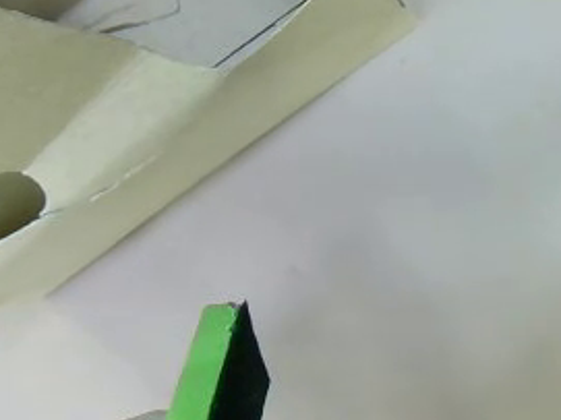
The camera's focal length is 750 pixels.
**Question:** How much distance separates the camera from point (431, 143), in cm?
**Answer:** 23.5 cm

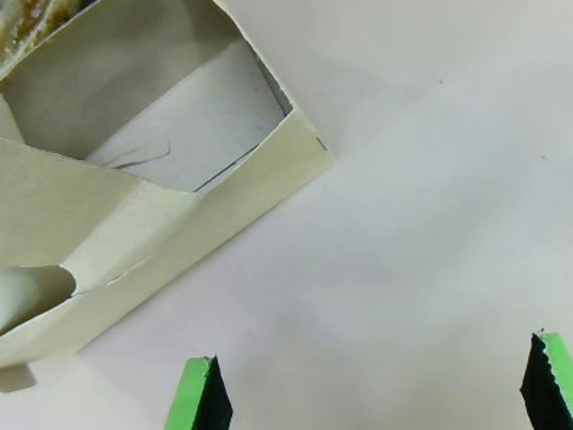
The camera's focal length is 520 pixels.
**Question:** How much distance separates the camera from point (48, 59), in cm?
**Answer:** 19.1 cm

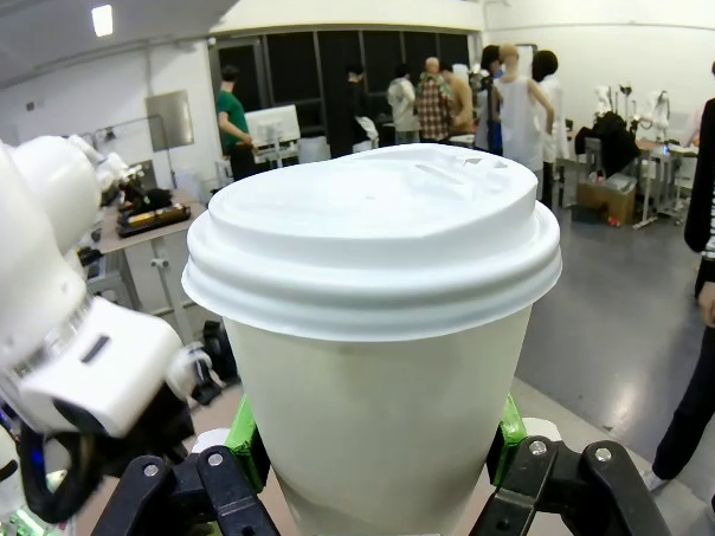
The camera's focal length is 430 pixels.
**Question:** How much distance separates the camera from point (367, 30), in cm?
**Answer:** 614.8 cm

